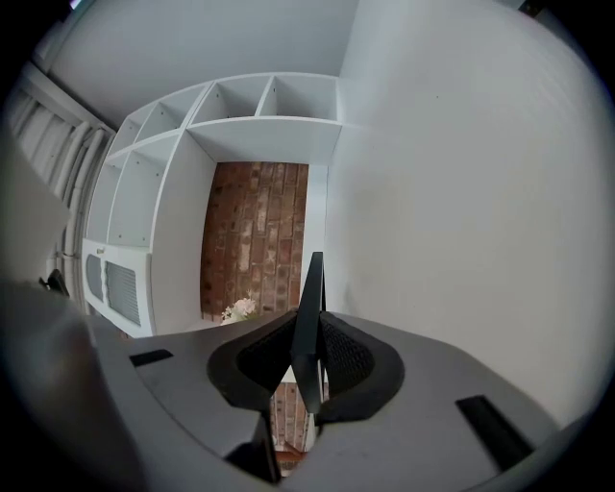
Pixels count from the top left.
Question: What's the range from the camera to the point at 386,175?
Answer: About 6.4in

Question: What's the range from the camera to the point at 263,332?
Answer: About 2.8in

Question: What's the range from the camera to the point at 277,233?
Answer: About 24.8in

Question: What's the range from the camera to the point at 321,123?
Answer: About 13.8in

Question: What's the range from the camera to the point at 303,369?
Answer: About 3.1in

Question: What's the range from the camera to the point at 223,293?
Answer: About 23.5in

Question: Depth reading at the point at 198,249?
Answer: About 20.3in

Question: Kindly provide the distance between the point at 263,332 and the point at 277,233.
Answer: About 22.7in

